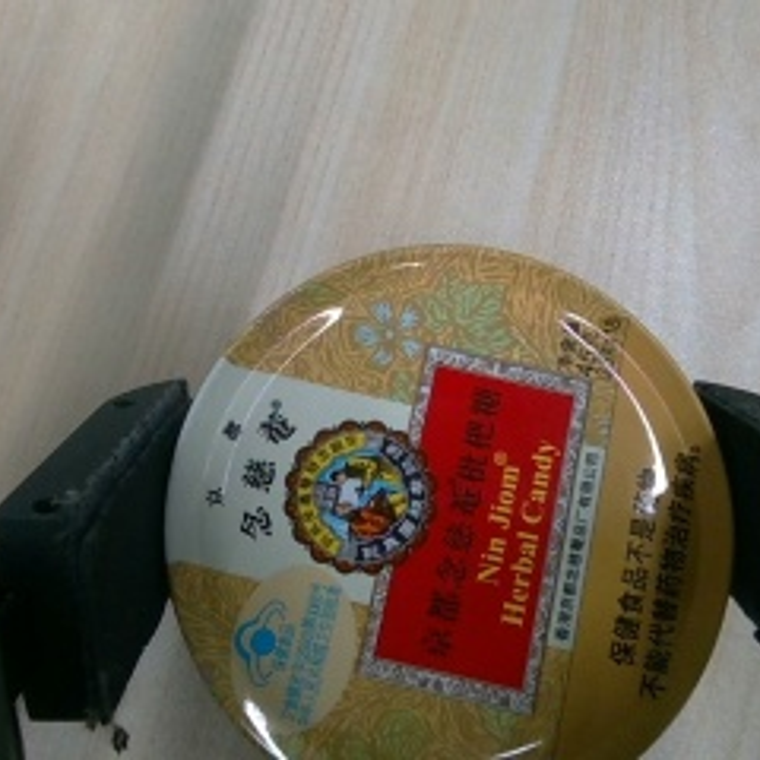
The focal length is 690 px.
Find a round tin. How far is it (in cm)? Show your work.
Position in the image: (448, 514)
Edge pixels: (169, 503), (726, 503)
Size in the image = 726 − 169 = 557 px
Physical size ≈ 6.5 cm
Depth = focal length × physical size / size in the image = 690 × 6.5 / 557 = 8.1 cm
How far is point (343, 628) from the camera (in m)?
0.077
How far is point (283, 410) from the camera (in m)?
0.079
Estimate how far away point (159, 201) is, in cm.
11.8
